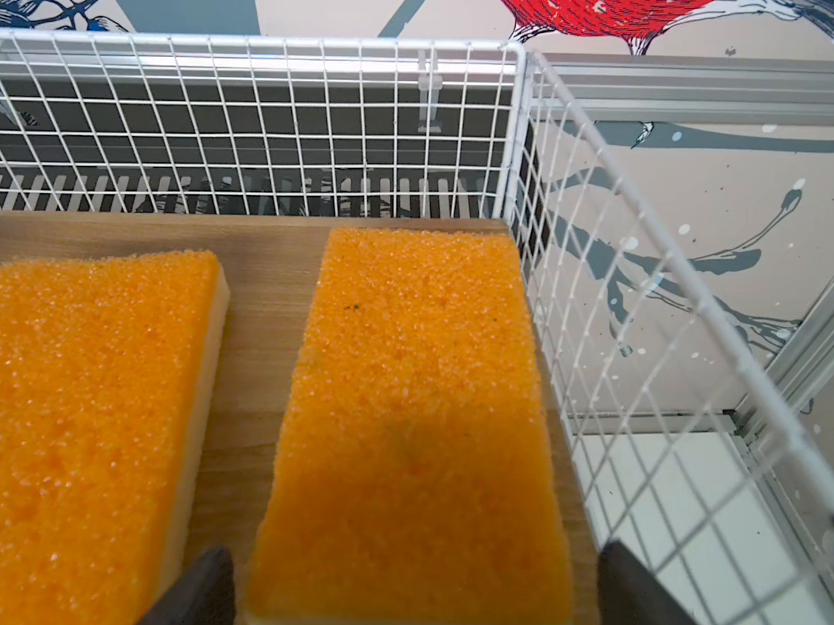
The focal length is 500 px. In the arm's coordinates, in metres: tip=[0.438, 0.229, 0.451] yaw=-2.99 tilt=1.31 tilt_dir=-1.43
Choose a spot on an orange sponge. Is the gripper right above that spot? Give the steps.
Orange sponge: at (417, 433)
Where the gripper would land: (409, 587)
Offset right in the picture ≈ 0.002 m
Offset up in the picture ≈ 0.033 m
Picture right, in the arm's axes = (cos(yaw), sin(yaw)) = (cos(-2.99), sin(-2.99)) = (-0.989, -0.151)
Picture up, in the arm's axes = (-sin(yaw), cos(yaw)) = (0.151, -0.989)
Move = offset right × picture right + offset up × picture up = 0.002 × (-0.989, -0.151) + 0.033 × (0.151, -0.989) = (0.003, -0.033) m
Goal = tip + move = (0.438, 0.229) + (0.003, -0.033) = (0.441, 0.196) m
Length of the move = √(0.003² + (-0.033)²) = 0.033 m
Lined up (within 0.02 m)? 0.033 ≥ 0.02, so no
